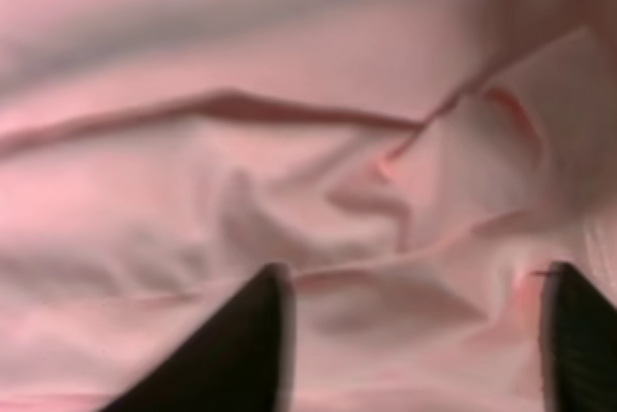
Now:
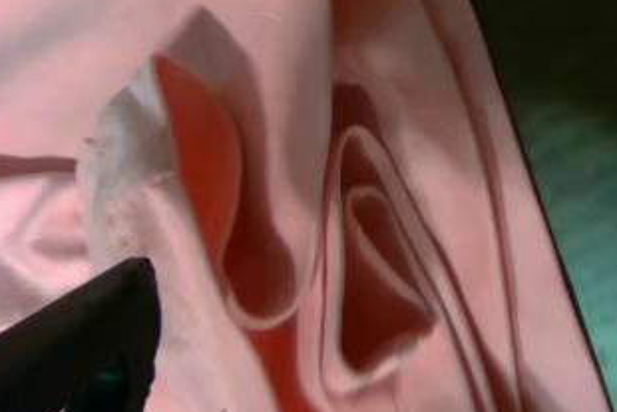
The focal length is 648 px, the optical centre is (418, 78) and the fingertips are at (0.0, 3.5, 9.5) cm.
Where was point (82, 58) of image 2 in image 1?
[413, 24]
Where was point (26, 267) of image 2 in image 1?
[299, 218]
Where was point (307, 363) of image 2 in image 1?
out of view
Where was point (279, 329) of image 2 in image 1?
out of view
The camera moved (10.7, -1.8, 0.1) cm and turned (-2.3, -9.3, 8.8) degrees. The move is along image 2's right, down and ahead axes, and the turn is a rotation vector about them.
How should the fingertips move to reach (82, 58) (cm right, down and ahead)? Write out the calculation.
In image 1: (413, 24)
Lens distortion: small
Without the rotation = (413, 24) rotated by (2.3, 9.3, -8.8) degrees = (508, -10)
Shift in x = 508 - 82 = 426 px
Pixels from centre = 508 - 418 = 90 px
Depth = (focal length × move right - pixels from centre × move ahead) / shift = (648 × 10.7 - 90 × 0.1) / 426 = (6933.6 - 9) / 426 = 6924.6 / 426 = 16.3 cm
Right of the camera = (x - centre x) × depth / focal length = (82 - 418) × 16.3 / 648 = -8.5 cm
Down from the camera = (y - centre y) × depth / focal length = (58 - 78) × 16.3 / 648 = -0.5 cm
From the fingertips = (right, down, depth) - fingertips = (-8.5, -0.5, 16.3) - (0.0, 3.5, 9.5) = (-8.5, -4.0, 6.8) cm
If I closed now, would that point be between the fingertips? no
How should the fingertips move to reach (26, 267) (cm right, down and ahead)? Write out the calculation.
In image 1: (299, 218)
Lens distortion: small
Without the rotation = (299, 218) rotated by (2.3, 9.3, -8.8) degrees = (426, 198)
Shift in x = 426 - 26 = 400 px
Pixels from centre = 426 - 418 = 8 px
Depth = (focal length × move right - pixels from centre × move ahead) / shift = (648 × 10.7 - 8 × 0.1) / 400 = (6933.6 - 0.8) / 400 = 6932.8 / 400 = 17.3 cm
Right of the camera = (x - centre x) × depth / focal length = (26 - 418) × 17.3 / 648 = -10.5 cm
Down from the camera = (y - centre y) × depth / focal length = (267 - 78) × 17.3 / 648 = 5.0 cm
From the fingertips = (right, down, depth) - fingertips = (-10.5, 5.0, 17.3) - (0.0, 3.5, 9.5) = (-10.5, 1.5, 7.8) cm
If I closed now, would that point be between the fingertips? no
